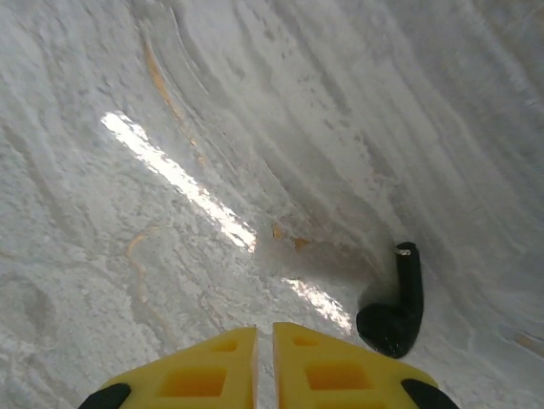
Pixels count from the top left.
Given the spot at 542,91 and the spot at 87,233, return the one farther from the camera. Answer in JSON.
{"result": "spot at 87,233"}
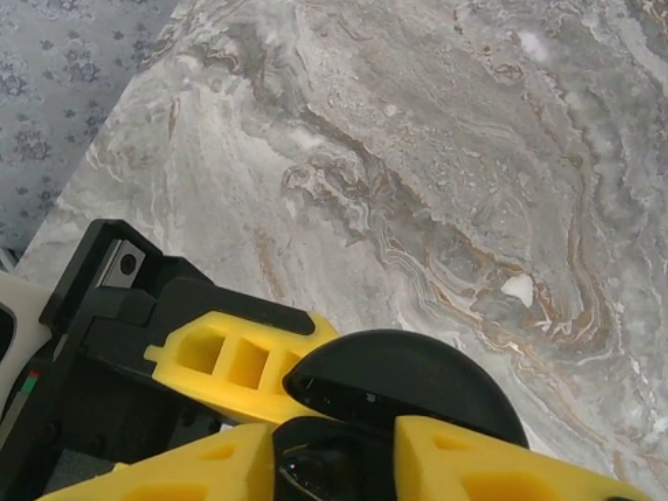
Given the spot at 407,21 and the spot at 475,286, return the one farther from the camera. Answer in JSON.
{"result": "spot at 407,21"}
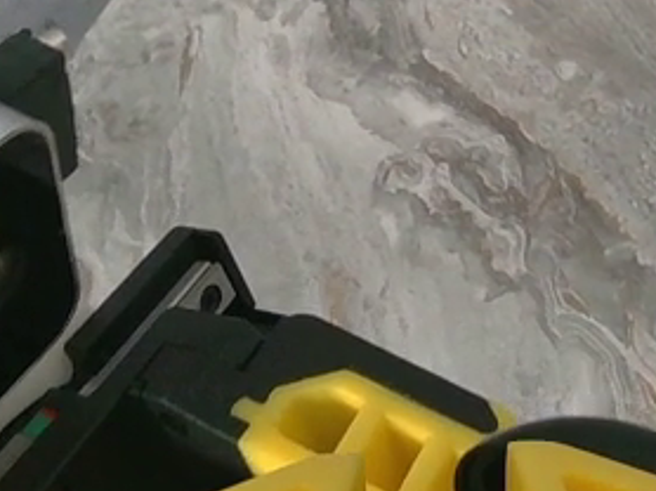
Given the spot at 423,437 and the spot at 168,284, return the one farther from the camera. Answer in JSON.
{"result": "spot at 168,284"}
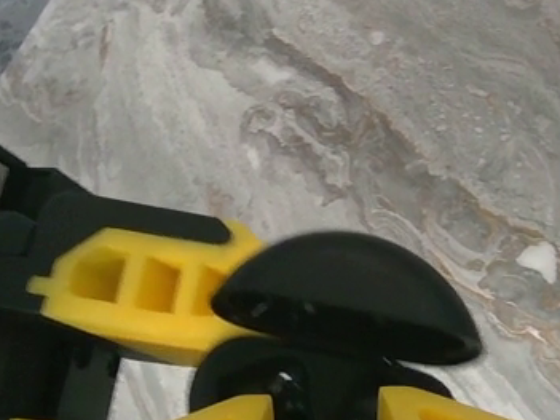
Given the spot at 552,214 and the spot at 436,336, return the one farther from the camera. Answer in JSON.
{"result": "spot at 552,214"}
